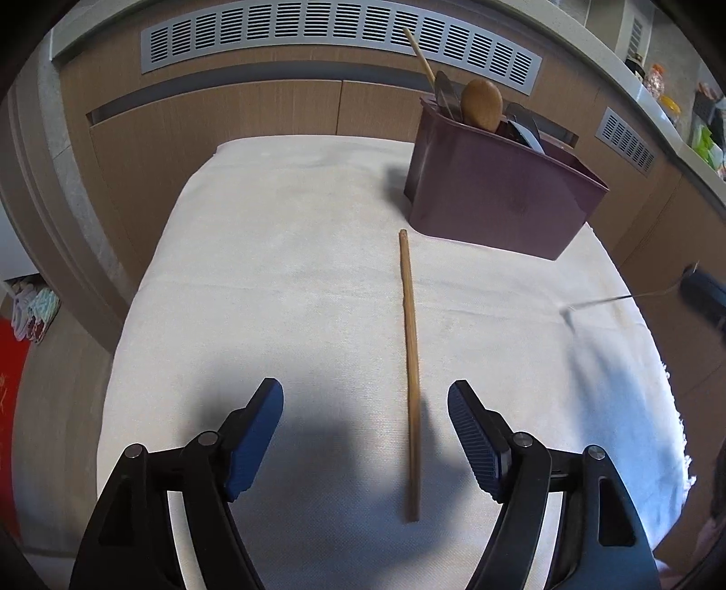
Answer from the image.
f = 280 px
real distance the box at pixel (x=494, y=191) to point (x=432, y=427) ... 18 centimetres
wooden spoon in frame ... yes
white cloth (x, y) ... (x=282, y=272)
pixel of the wooden chopstick ... (x=409, y=368)
point (x=284, y=524) observed depth ... 10 centimetres
